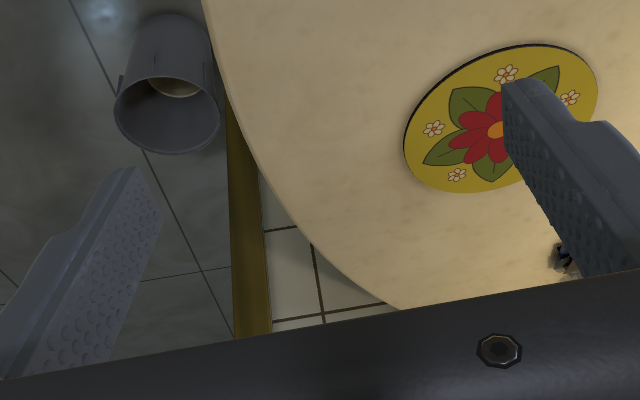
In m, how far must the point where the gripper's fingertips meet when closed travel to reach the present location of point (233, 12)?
0.211

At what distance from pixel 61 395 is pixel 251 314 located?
0.649 metres

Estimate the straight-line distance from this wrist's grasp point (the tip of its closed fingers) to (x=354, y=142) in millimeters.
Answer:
281

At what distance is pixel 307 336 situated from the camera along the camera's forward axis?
6.6 centimetres

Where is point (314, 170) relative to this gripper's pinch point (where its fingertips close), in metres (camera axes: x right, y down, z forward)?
(-0.004, -0.012, 0.296)

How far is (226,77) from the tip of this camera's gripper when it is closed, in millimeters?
234

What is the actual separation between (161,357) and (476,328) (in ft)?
0.131

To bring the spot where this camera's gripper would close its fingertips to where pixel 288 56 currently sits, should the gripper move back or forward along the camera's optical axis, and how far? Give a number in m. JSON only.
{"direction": "forward", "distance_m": 0.207}

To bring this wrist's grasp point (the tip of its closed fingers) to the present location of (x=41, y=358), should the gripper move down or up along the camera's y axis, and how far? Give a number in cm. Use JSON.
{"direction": "down", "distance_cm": 4.2}

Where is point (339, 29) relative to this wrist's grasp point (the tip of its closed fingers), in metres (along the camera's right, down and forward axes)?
(0.013, -0.099, 0.196)

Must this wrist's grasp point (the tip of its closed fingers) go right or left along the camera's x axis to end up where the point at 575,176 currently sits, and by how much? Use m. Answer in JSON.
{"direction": "right", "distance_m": 0.048}

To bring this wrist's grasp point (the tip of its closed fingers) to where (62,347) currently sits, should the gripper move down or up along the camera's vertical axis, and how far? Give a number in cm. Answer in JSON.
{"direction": "down", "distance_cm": 4.1}

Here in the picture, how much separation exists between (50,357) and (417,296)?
22.62 inches

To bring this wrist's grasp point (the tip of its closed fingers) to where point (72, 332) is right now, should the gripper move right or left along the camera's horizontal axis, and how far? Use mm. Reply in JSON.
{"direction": "left", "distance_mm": 50}

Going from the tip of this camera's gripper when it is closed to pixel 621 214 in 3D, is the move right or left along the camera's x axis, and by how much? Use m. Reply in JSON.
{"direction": "right", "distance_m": 0.051}

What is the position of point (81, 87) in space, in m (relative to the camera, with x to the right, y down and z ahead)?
(-0.549, -0.259, 1.229)

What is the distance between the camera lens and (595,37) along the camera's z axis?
0.383m

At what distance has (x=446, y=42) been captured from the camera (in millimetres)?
368

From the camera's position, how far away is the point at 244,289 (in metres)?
0.727

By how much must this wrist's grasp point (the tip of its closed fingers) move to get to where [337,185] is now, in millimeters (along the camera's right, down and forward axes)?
(15, 0, 315)
